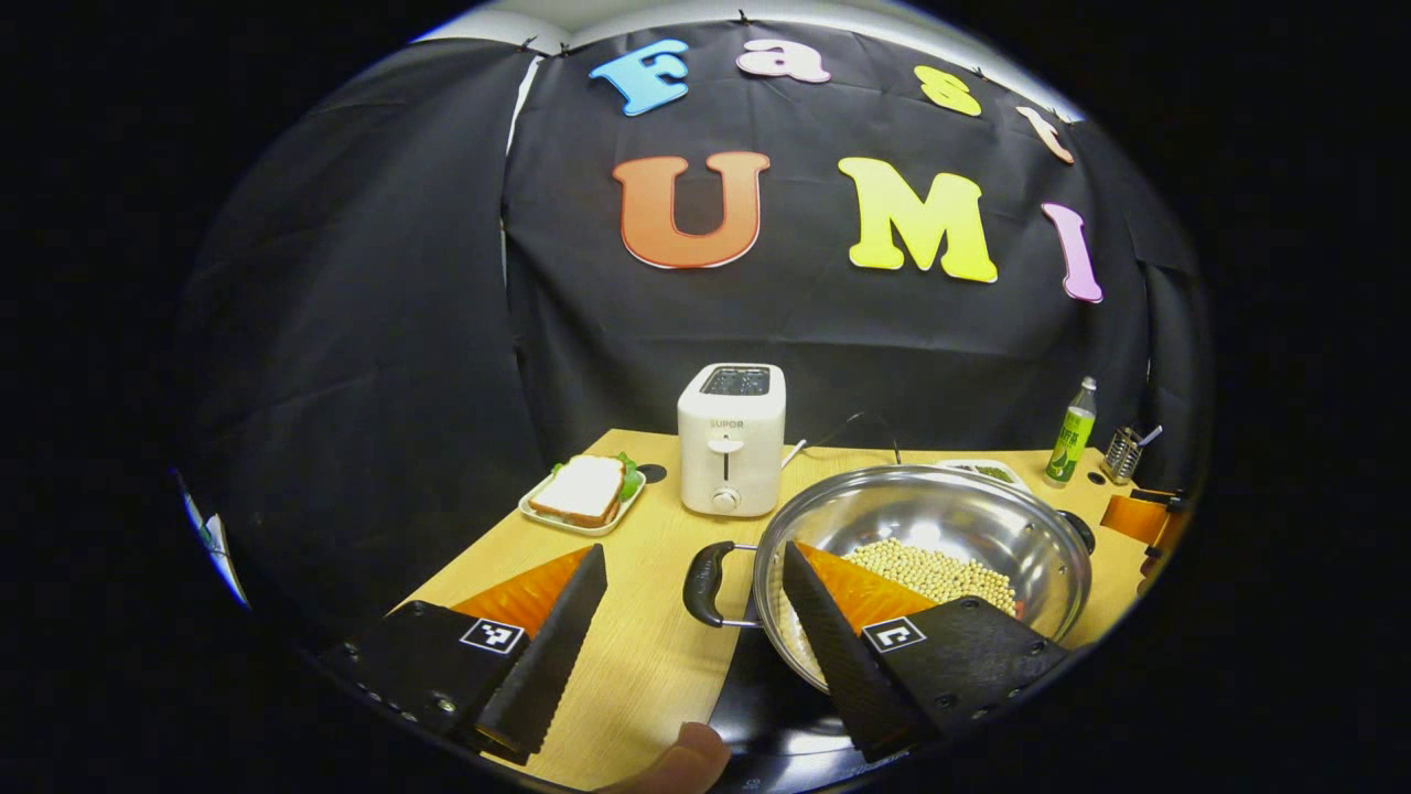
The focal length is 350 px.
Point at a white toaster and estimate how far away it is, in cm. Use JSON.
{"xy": [732, 398], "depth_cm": 39.8}
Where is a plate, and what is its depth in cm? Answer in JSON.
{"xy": [531, 514], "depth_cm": 38.9}
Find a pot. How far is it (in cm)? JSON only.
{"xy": [948, 511], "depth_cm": 26.5}
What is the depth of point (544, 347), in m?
0.685
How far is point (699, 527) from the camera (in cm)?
39.1
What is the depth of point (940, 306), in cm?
56.4
